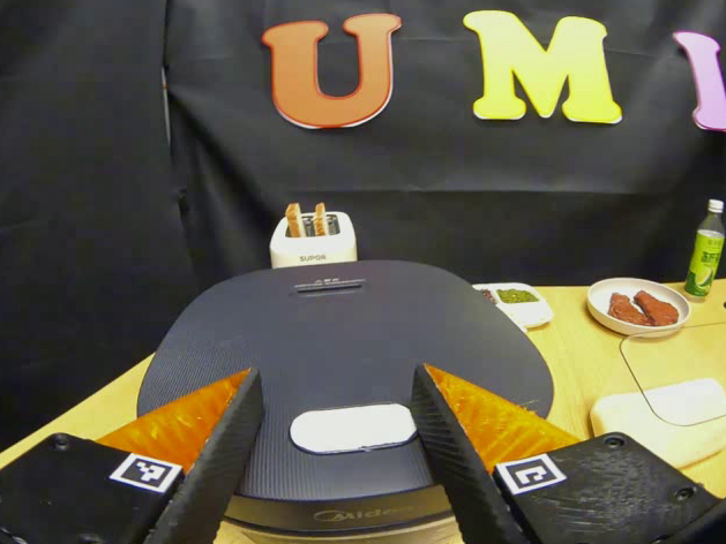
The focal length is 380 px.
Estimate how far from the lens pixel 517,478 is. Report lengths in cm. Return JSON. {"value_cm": 6.6}
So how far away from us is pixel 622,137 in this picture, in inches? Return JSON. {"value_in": 24.3}
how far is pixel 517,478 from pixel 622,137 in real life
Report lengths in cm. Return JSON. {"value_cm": 86.6}
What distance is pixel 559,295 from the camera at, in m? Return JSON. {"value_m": 0.609}
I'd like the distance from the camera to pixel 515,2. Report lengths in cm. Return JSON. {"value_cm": 55.2}
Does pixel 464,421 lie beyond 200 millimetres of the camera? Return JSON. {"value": false}
